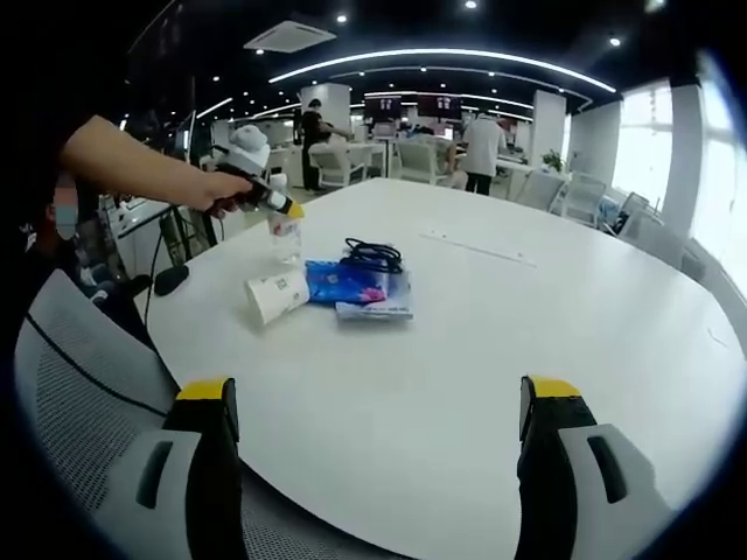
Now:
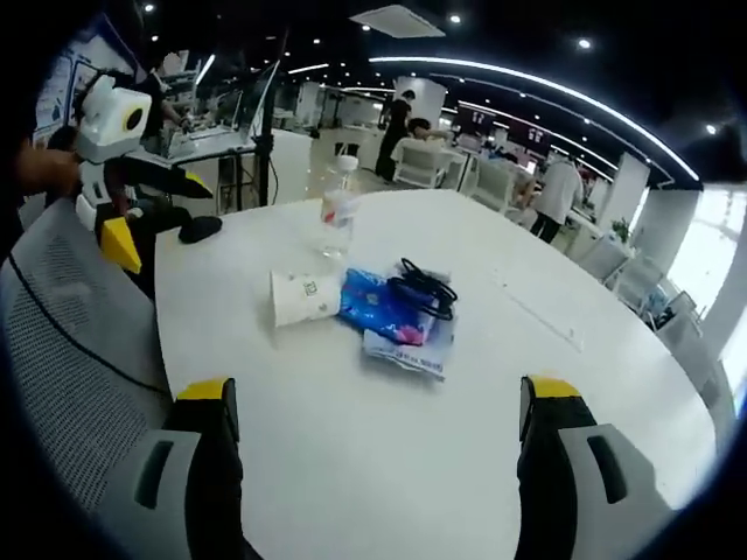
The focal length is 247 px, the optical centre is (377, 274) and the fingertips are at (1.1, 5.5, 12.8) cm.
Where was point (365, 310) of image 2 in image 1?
[331, 289]
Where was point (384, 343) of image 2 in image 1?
[354, 307]
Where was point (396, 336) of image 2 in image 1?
[361, 299]
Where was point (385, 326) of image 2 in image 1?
[350, 294]
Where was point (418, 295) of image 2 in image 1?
[368, 261]
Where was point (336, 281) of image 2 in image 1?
[300, 273]
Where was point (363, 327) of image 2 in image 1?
[333, 301]
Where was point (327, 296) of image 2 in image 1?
[297, 287]
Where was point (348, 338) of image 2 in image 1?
[323, 315]
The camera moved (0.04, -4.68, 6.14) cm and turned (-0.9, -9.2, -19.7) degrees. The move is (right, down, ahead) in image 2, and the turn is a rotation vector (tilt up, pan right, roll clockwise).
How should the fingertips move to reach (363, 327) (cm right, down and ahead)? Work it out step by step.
In image 1: (333, 301)
Lens distortion: small
With the camera's turn undone = (333, 301) rotated by (0.9, 9.2, 19.7) degrees = (367, 287)
Disparity in y = 287 - 327 = -40 px
Pixels from centre = 287 - 274 = 13 px
Depth = (focal length · move down - pixels from centre · move ahead) / disparity = (247 · (-4.68) - 13 · 6.14) / (-40) = (-1155.96 - 79.82) / (-40) = -1235.78 / (-40) = 30.9 cm
Right of the camera ≈ -1.8 cm
Down from the camera ≈ 6.8 cm
From the fingertips = (right, down, depth) - fingertips = (-1.8, 6.8, 30.9) - (1.1, 5.5, 12.8) = (-2.9, 1.3, 18.1) cm
Between the fingers? no
